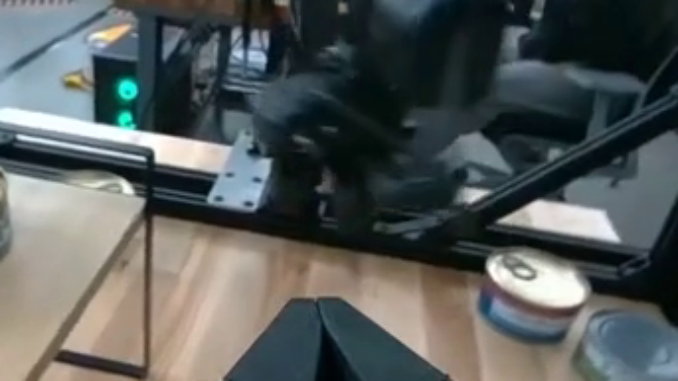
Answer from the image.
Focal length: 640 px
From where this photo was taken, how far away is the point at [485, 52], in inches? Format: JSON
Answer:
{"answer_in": 14}
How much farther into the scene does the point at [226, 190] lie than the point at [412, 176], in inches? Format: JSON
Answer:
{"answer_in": 10}
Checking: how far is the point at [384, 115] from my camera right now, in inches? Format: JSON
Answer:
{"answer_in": 17}
